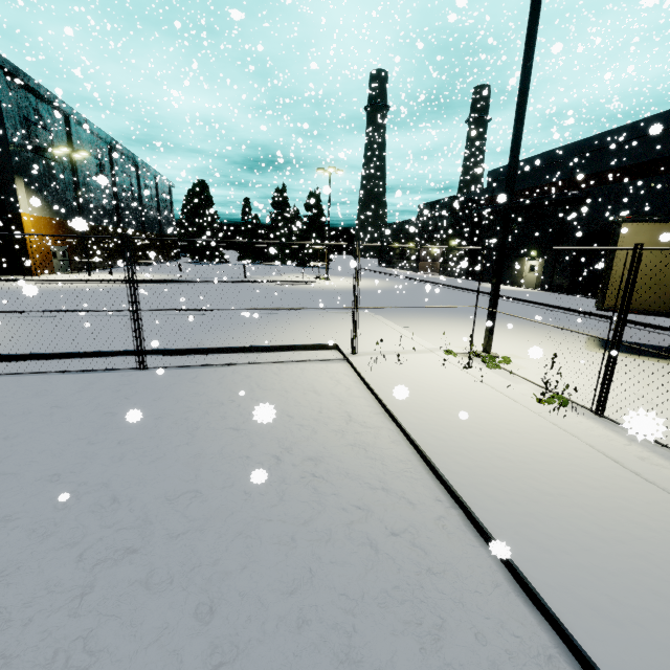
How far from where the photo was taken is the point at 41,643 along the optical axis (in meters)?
2.45

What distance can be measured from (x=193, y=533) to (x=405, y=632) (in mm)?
2188

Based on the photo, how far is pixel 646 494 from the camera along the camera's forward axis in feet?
13.0

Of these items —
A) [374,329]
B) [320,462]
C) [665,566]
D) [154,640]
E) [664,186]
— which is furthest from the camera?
[664,186]

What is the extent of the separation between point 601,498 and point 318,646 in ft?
11.5

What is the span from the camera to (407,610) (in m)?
2.74

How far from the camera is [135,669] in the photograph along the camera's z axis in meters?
2.32

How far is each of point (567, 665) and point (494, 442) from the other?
9.08ft

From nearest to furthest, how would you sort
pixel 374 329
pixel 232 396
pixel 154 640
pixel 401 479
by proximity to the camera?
pixel 154 640
pixel 401 479
pixel 232 396
pixel 374 329

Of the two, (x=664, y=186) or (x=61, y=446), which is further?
(x=664, y=186)

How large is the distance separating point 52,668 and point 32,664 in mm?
150

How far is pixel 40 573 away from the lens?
9.78 ft

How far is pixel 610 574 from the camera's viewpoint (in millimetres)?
2945

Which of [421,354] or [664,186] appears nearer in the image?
[421,354]

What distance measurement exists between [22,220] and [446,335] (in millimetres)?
33289

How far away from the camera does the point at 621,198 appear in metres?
21.8

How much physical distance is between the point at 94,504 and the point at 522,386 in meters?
7.92

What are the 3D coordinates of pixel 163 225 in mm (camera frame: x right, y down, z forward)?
(-34201, -21859, 66938)

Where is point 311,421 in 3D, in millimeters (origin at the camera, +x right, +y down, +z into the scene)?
(-403, 1478, 5734)

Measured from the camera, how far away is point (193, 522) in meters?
3.56

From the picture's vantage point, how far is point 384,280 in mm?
36375

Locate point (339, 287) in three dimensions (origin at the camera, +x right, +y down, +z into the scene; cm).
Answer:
(39, -398, 2798)

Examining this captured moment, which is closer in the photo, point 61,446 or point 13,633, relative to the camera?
point 13,633
